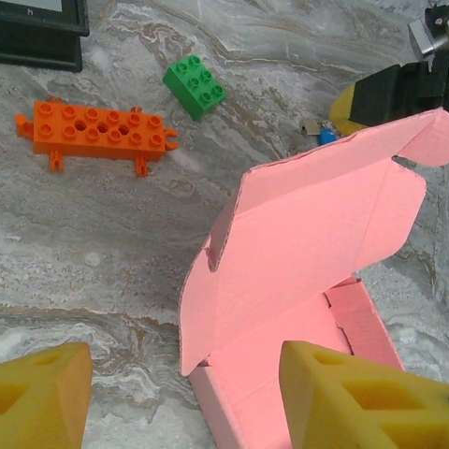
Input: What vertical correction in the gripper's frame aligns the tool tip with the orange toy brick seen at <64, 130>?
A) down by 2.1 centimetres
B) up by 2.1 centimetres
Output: B)
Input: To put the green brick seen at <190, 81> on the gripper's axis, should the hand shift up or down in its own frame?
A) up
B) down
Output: A)
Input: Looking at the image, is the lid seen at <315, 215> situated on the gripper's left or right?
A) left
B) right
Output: B)
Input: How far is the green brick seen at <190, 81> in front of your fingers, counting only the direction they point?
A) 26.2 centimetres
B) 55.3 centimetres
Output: A)
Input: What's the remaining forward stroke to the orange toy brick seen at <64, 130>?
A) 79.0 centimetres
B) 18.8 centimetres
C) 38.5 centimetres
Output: B)
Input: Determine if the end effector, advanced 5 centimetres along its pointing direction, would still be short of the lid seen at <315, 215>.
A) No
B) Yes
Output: B)
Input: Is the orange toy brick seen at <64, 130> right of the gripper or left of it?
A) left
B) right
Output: A)
